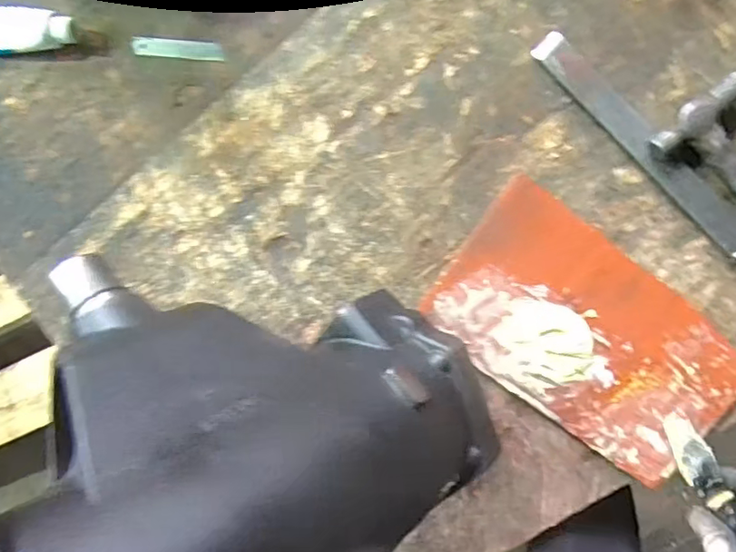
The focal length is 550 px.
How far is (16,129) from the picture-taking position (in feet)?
1.886

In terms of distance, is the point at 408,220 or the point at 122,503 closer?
the point at 122,503

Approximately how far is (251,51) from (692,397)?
56.0cm

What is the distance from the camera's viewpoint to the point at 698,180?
0.538 meters

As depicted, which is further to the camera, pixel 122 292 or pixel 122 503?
pixel 122 292

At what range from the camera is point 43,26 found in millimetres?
534

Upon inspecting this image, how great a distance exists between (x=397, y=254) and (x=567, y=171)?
18.6 cm

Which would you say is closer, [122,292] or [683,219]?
[122,292]

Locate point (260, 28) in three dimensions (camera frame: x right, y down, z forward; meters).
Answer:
(-0.111, -0.252, 0.551)

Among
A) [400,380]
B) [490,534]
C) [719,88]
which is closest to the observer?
[400,380]

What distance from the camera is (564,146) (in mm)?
554

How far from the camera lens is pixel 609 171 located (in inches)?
21.76

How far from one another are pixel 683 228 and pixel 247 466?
1.533 feet

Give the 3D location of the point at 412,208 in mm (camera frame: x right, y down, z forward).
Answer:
(45, -70, 569)

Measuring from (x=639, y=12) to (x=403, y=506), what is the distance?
1.621 feet

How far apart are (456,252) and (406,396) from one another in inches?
7.88

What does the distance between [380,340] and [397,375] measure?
0.151 ft

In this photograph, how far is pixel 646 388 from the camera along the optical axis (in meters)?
0.569

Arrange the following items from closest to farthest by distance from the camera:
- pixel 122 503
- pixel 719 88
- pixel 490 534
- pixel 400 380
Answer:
pixel 122 503 → pixel 400 380 → pixel 719 88 → pixel 490 534

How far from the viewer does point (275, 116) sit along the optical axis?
0.567 m

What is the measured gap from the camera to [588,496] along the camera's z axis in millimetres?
591

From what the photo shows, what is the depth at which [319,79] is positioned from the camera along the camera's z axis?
0.558m

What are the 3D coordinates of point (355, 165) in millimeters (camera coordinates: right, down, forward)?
(-14, -115, 569)
